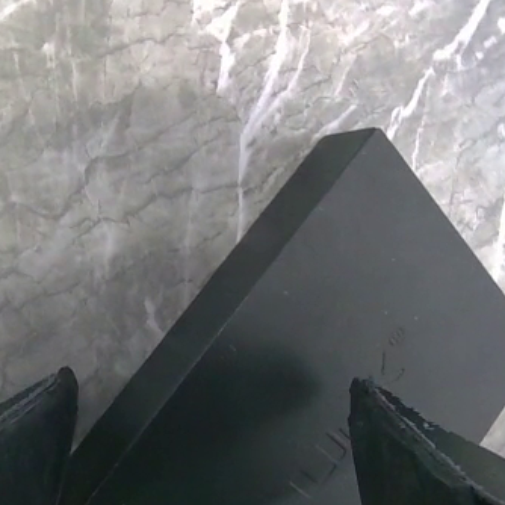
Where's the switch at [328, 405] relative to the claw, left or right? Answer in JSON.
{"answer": "right"}
